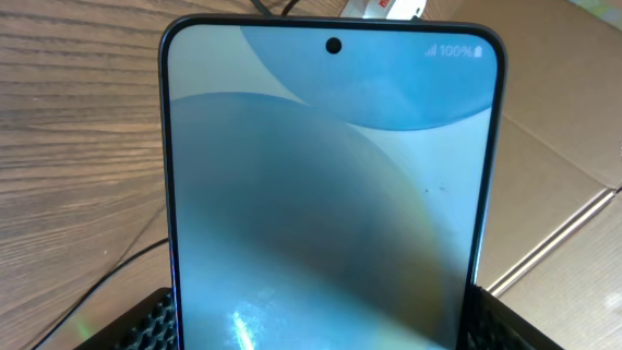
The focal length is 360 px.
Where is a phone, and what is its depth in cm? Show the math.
Position in the image: (330, 113)
Edges: (167, 197), (487, 197)
Size in pixels = 487 − 167 = 320 px
Physical size ≈ 7.4 cm
Distance from the camera = focal length × physical size ÷ size in pixels = 360 × 7.4 ÷ 320 = 8.3 cm
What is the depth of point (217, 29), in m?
0.07
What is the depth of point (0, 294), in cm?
25.0
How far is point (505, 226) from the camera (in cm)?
74.7
